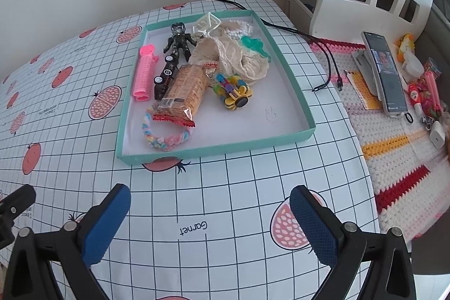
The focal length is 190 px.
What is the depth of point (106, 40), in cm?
40.1
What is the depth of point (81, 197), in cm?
20.6
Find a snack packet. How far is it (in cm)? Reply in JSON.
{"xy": [180, 105], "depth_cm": 21.1}
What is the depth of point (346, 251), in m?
0.047
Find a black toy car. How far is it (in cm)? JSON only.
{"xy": [162, 81], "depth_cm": 24.3}
